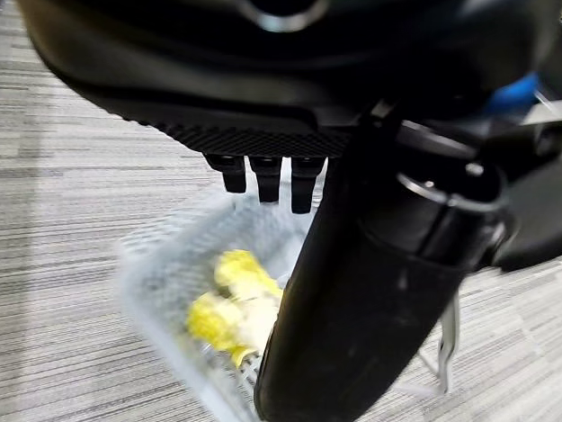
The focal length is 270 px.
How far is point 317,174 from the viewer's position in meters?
0.14

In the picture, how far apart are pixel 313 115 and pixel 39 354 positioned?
723 millimetres

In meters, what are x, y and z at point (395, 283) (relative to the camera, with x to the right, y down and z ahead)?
(0.025, 0.016, 0.059)

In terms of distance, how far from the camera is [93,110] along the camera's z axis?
0.91 metres

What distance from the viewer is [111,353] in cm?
55.6

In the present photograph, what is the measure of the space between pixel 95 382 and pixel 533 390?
113.0 centimetres

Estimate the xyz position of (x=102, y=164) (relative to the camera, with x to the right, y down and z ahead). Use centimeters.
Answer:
(-50.5, -13.1, 81.0)

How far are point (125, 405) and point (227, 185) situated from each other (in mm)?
586

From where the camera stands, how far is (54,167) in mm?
765

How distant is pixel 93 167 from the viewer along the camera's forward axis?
795mm

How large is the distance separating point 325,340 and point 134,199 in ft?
2.67

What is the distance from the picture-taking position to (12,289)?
1.889 ft

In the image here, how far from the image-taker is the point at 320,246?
0.220ft

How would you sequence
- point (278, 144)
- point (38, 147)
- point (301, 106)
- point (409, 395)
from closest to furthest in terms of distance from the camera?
point (301, 106) → point (278, 144) → point (409, 395) → point (38, 147)

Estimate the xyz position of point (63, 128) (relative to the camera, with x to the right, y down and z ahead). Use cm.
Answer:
(-63.9, -24.2, 84.5)

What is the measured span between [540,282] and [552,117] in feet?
4.24

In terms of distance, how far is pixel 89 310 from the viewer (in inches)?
23.20

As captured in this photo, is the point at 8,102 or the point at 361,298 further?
the point at 8,102

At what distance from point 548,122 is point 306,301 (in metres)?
0.10

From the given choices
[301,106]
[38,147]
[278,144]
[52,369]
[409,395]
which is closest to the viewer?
[301,106]

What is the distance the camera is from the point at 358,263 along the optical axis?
6.0 cm

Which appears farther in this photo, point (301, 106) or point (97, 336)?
point (97, 336)

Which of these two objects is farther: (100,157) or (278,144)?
(100,157)
